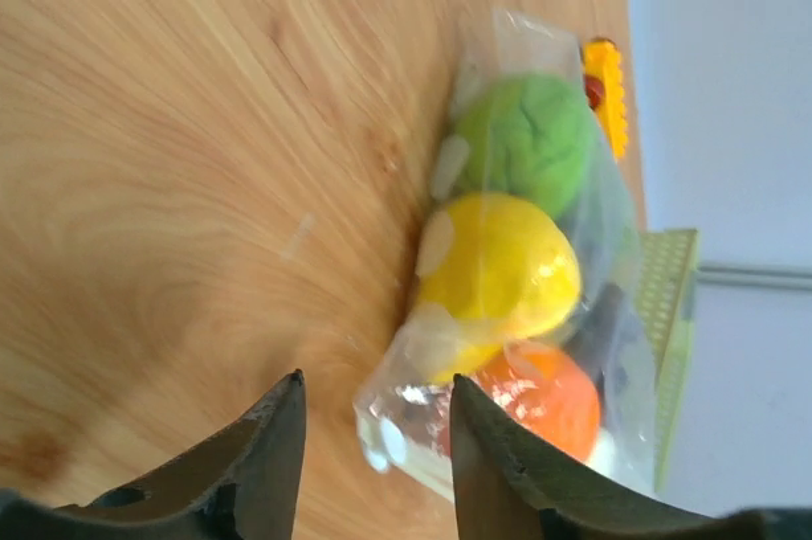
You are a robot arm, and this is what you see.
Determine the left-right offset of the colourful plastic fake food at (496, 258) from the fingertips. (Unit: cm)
It comes to 4.6 centimetres right.
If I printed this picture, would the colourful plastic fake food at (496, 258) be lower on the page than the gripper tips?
No.
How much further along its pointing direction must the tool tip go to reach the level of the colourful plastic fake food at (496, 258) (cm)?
8.4 centimetres.
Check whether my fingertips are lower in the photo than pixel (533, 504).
No.
